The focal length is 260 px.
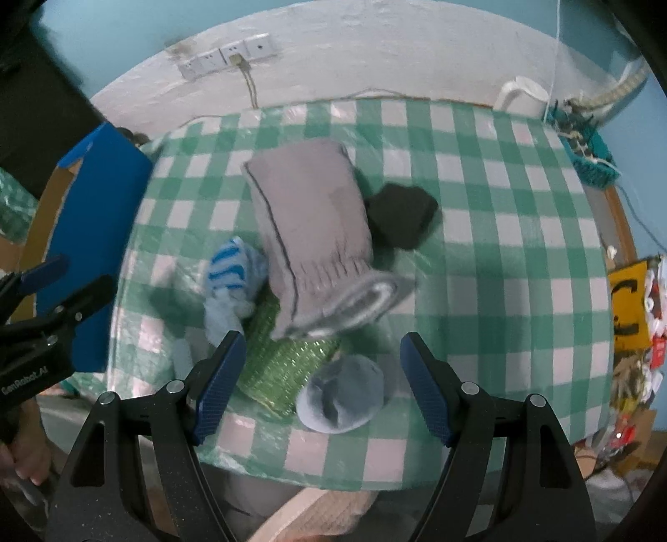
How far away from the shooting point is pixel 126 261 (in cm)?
24.0

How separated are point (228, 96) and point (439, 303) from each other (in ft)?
3.073

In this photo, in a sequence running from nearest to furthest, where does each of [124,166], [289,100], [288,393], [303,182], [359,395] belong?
[359,395] < [288,393] < [303,182] < [124,166] < [289,100]

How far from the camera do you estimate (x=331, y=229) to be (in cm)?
17.0

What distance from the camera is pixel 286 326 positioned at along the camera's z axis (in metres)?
0.153

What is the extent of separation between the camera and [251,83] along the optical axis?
2.219 ft

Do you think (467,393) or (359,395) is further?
(359,395)

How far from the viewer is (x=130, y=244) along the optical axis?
24.5cm

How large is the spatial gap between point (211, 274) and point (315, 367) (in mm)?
108

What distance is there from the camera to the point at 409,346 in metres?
0.100

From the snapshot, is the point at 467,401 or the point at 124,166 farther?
the point at 124,166

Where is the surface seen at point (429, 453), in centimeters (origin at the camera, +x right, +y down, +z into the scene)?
(8.2, 14.1, 14.9)

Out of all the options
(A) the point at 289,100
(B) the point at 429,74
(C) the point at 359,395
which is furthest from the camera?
(A) the point at 289,100

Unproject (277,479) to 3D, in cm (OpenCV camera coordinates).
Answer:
(-3.5, 16.1, 14.9)

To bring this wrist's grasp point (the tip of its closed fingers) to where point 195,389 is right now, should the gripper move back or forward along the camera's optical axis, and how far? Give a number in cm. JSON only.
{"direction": "back", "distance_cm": 5.9}

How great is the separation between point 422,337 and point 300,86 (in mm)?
848

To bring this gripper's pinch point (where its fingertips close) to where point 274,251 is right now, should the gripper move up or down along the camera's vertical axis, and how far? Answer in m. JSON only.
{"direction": "up", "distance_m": 0.051}

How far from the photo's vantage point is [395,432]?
6.48 inches

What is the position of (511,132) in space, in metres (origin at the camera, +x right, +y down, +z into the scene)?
(0.240, -0.176, 0.226)

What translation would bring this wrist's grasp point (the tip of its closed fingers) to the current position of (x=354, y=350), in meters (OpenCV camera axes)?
(0.024, 0.028, 0.071)

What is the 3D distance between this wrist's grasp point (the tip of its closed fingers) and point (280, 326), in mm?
43

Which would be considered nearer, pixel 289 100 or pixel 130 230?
pixel 130 230

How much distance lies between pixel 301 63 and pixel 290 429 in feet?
2.891

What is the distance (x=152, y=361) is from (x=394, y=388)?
233 millimetres

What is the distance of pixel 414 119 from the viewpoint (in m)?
0.250

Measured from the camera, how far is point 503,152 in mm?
228

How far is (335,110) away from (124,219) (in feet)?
0.998
